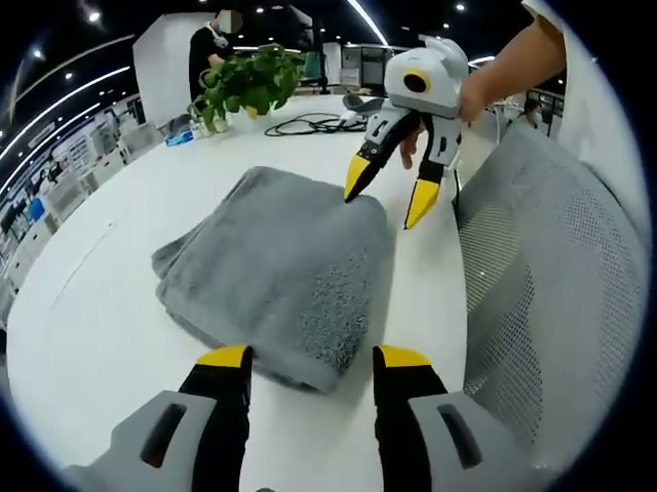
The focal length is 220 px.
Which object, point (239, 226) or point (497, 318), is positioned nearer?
point (497, 318)

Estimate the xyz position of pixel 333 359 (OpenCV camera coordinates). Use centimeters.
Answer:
(0.6, 6.9, 12.6)

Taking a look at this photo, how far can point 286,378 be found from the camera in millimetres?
133

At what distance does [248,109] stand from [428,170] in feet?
1.953

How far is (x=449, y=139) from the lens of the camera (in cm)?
16.5

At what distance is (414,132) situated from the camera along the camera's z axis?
228 mm

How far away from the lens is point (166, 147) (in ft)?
2.314

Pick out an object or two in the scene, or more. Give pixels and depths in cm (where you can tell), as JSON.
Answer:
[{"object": "towel", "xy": [282, 272], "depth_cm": 16.0}, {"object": "white desk", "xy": [103, 308]}, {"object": "potted plant", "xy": [246, 87], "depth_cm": 47.9}]

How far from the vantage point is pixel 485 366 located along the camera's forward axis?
114mm

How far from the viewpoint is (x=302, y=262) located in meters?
0.166

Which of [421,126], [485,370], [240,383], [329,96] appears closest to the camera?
[240,383]

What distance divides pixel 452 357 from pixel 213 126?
2.679ft

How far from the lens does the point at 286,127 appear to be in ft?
1.966

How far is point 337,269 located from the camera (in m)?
0.165

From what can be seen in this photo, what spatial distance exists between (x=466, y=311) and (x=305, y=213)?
176mm

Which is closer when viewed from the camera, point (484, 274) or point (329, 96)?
point (484, 274)

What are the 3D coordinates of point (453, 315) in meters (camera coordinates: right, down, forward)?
(0.111, 0.056, 0.158)

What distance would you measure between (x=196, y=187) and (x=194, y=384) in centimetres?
38.6
